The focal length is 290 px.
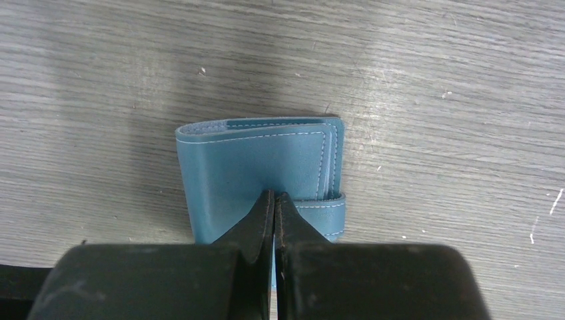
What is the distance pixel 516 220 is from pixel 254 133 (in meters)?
0.16

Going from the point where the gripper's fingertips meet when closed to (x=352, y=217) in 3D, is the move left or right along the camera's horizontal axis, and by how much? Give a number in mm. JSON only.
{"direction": "right", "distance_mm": 46}

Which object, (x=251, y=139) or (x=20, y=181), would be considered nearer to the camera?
(x=251, y=139)

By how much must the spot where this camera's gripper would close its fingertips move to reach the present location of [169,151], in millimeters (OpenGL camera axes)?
(-55, 24, -3)

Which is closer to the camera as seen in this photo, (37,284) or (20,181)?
(37,284)

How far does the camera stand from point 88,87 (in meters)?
0.14

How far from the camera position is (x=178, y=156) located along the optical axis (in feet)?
0.46

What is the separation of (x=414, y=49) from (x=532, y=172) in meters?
0.10

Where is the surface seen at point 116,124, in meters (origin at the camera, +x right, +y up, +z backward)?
(-0.083, 0.020, -0.146)

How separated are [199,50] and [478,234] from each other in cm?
18.8

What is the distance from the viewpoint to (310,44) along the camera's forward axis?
0.13 metres

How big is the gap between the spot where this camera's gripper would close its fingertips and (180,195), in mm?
55

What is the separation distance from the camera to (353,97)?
0.458ft

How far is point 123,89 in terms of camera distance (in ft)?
0.46

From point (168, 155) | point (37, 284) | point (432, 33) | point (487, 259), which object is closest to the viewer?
point (37, 284)

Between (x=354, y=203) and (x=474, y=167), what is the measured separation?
67 mm

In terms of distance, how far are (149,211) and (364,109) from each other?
0.13 m

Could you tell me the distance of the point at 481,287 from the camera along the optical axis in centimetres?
19.2

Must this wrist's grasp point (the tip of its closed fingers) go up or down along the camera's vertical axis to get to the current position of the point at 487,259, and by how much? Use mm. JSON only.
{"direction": "down", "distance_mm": 43}

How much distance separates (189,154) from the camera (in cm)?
13.5

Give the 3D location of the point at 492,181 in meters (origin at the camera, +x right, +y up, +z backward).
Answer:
(0.118, -0.010, -0.158)

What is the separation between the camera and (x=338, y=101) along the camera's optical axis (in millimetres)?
141

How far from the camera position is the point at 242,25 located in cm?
12.7

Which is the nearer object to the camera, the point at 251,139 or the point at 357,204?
the point at 251,139

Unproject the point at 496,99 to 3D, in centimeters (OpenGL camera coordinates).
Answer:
(10.6, 3.1, -13.9)

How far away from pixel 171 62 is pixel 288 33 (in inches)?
2.19

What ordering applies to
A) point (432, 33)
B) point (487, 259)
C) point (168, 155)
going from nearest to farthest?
1. point (432, 33)
2. point (168, 155)
3. point (487, 259)
